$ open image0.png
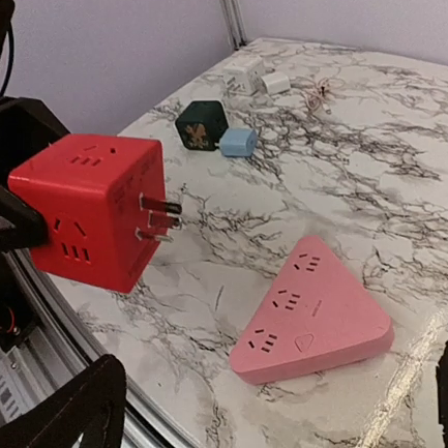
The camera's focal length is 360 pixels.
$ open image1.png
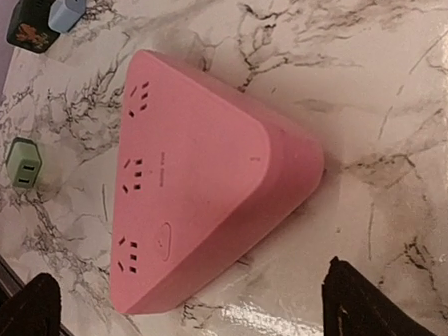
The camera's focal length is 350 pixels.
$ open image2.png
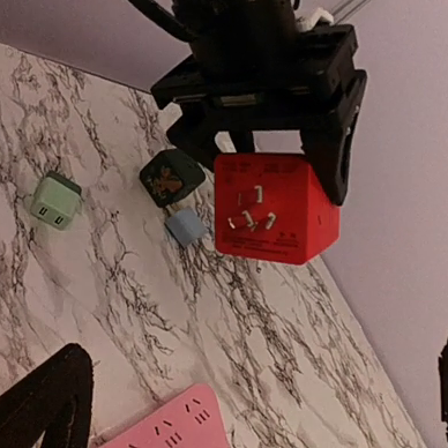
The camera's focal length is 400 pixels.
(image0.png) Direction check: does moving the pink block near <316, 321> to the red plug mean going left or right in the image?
left
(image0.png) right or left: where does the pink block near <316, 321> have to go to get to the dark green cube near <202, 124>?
left
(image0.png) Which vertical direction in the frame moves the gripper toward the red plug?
up
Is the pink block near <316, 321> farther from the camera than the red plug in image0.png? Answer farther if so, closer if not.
farther
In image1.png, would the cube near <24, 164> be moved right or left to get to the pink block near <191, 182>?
right
